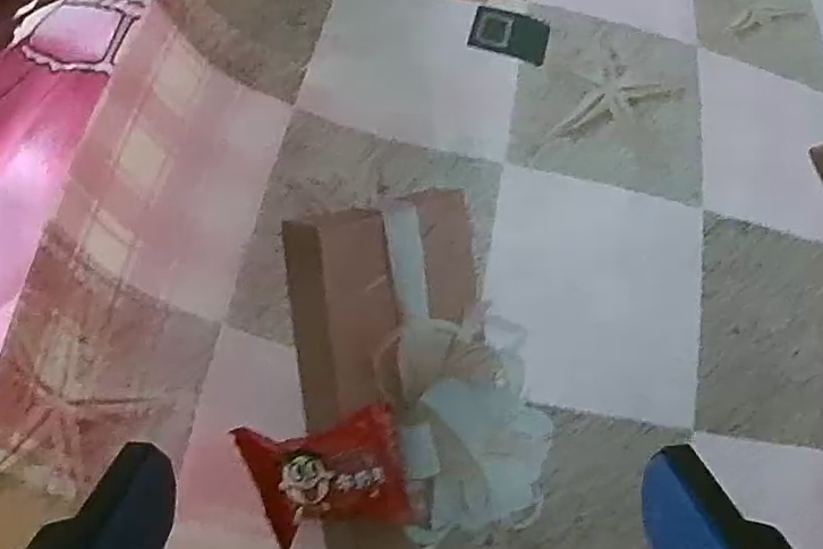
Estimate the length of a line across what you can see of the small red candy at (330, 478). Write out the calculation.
Real size ≈ 3.4 cm
Edge pixels: (258, 492), (400, 465)
Size in pixels = sqrt((400 - 258)^2 + (492 - 465)^2) = 145 px
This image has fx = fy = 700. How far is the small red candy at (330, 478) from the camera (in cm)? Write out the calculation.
Distance = focal length * real size / size in pixels = 700 * 3.4 / 145 = 16.4 cm
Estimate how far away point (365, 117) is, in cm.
19.8
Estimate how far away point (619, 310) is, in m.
0.182
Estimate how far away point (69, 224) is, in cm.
13.7
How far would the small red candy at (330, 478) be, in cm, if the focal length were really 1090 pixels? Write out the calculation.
Distance = focal length * real size / size in pixels = 1090 * 3.4 / 145 = 25.6 cm
